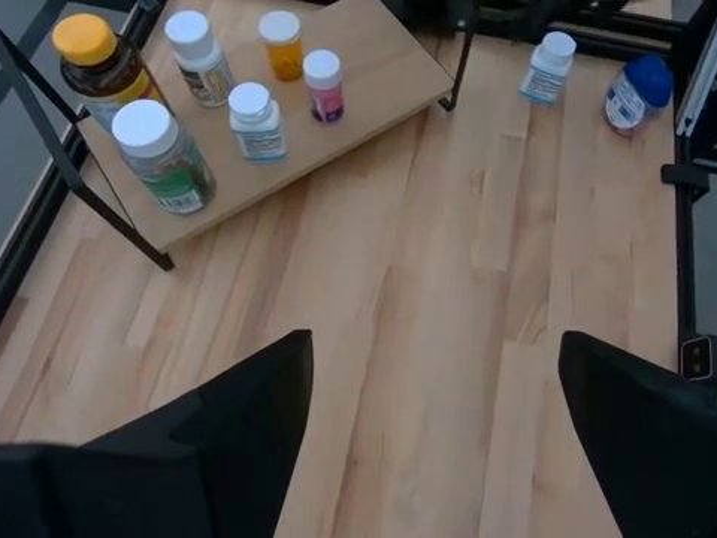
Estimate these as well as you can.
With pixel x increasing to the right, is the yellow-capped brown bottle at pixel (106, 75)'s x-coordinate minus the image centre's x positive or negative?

Negative

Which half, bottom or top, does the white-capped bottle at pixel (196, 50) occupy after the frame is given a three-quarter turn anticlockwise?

Top

